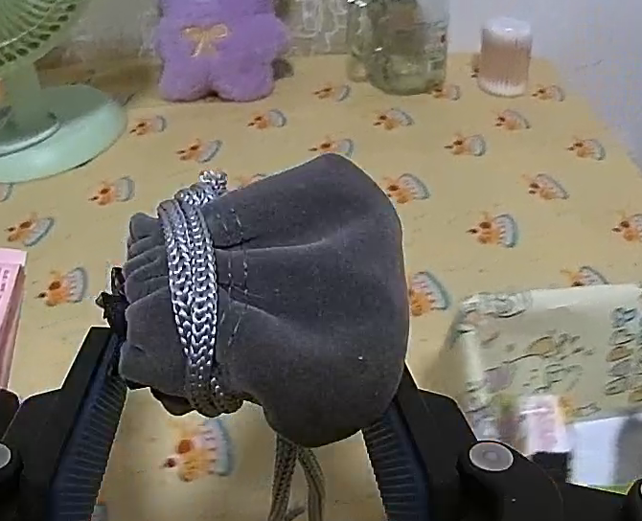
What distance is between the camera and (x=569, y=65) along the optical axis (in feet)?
2.257

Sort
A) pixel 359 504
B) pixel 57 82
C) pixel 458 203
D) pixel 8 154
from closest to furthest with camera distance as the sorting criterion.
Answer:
pixel 359 504 < pixel 458 203 < pixel 8 154 < pixel 57 82

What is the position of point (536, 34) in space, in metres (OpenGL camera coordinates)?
(0.275, 0.269, -0.661)

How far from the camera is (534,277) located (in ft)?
1.232

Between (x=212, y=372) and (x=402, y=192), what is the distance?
1.222 feet

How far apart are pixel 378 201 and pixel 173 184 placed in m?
0.381

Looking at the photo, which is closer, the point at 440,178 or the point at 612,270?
the point at 612,270

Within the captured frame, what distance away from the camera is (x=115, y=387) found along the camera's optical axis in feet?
0.342

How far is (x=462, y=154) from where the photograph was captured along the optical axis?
491 mm

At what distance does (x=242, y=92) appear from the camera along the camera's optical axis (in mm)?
572

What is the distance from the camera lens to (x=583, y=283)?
0.369m

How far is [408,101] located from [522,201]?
0.187 metres

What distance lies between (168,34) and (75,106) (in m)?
0.120

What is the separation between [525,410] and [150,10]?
594 mm

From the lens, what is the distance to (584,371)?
9.68 inches

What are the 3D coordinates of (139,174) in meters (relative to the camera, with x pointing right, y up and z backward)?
(-0.154, 0.072, -0.482)

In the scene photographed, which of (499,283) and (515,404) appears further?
(499,283)

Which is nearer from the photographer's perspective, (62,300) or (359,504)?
(359,504)

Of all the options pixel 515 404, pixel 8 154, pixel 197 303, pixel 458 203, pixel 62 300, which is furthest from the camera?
pixel 8 154

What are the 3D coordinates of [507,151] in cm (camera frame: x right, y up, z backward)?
(16.5, 9.1, -49.4)

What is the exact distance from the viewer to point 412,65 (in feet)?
1.854

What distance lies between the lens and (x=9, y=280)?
0.143 meters

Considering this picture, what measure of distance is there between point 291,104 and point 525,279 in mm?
306
